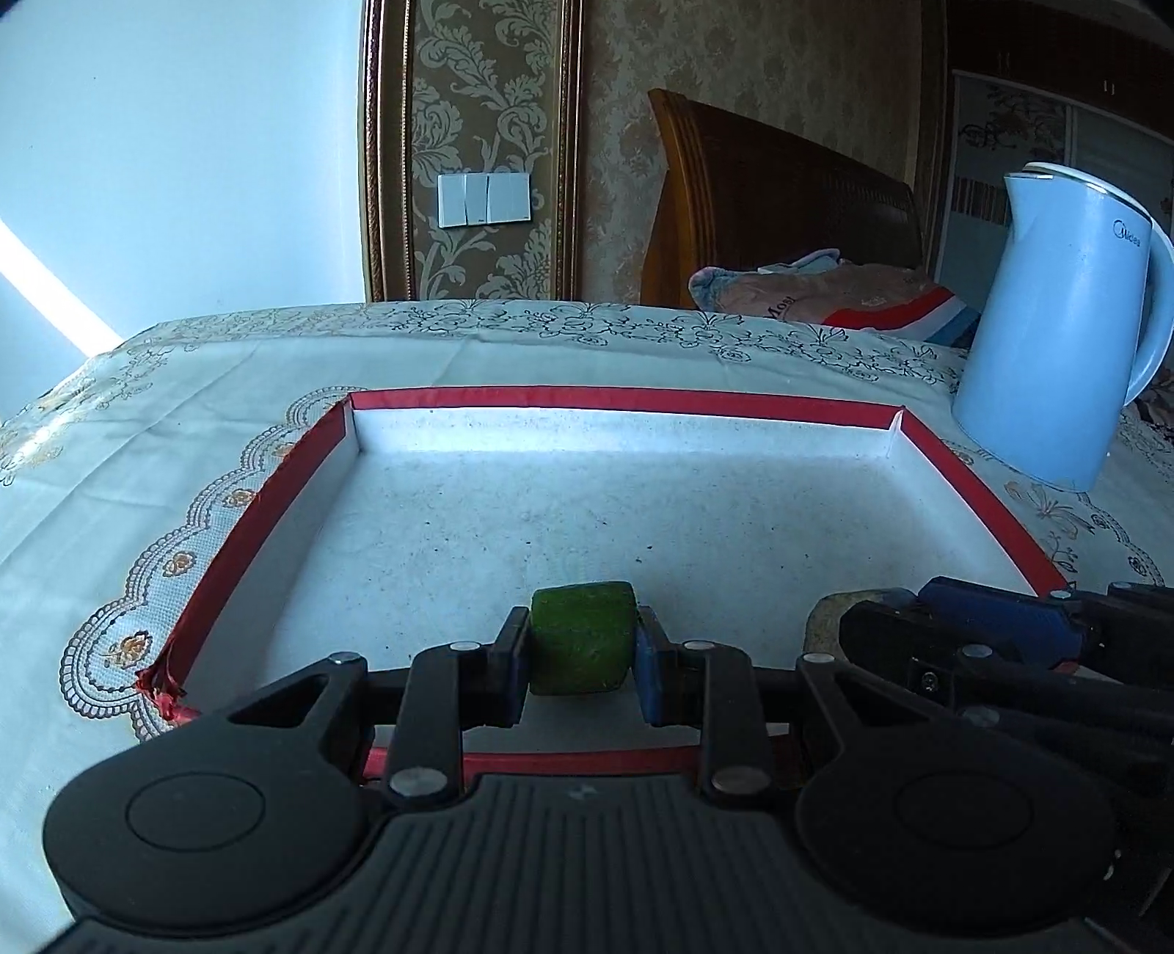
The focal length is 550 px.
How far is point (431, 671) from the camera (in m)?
0.09
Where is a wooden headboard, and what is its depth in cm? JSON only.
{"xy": [752, 194], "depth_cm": 114.8}
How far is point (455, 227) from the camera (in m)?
0.81
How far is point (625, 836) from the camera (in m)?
0.05
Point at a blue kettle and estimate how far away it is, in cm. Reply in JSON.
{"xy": [1025, 402], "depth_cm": 29.7}
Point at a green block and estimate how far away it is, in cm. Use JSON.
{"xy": [580, 627], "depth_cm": 13.8}
